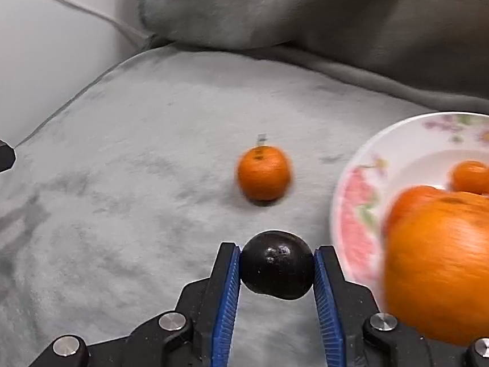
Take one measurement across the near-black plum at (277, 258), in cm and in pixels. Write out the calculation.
Actual size ≈ 2.5 cm
Edges: (277, 230), (277, 297)
Size in pixels = 297 − 230 = 67 px
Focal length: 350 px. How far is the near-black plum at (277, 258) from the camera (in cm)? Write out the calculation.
Distance = focal length × actual size / size in pixels = 350 × 2.5 / 67 = 13.1 cm
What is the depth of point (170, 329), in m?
0.07
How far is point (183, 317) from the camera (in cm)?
7.7
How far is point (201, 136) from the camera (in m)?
0.29
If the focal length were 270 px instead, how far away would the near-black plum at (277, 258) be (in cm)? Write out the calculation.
Distance = focal length × actual size / size in pixels = 270 × 2.5 / 67 = 10.1 cm
